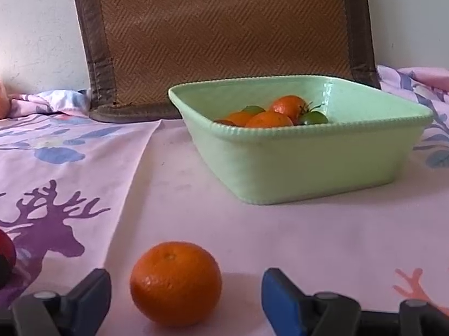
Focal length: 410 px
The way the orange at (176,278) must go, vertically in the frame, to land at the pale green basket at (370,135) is up.
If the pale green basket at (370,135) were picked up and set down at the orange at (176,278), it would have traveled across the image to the left.
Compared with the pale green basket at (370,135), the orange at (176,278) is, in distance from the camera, closer.
